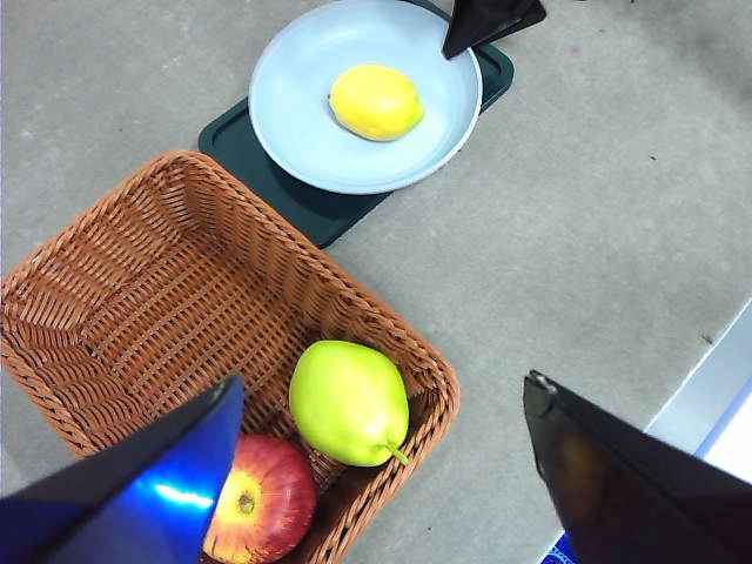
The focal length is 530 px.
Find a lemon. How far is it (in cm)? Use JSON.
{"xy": [374, 100], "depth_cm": 43.9}
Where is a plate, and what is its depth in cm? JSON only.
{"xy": [343, 34], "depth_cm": 52.1}
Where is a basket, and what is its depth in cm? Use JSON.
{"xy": [181, 287], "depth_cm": 42.9}
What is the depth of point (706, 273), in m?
0.42
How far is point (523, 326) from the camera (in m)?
0.41
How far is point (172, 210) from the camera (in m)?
0.43
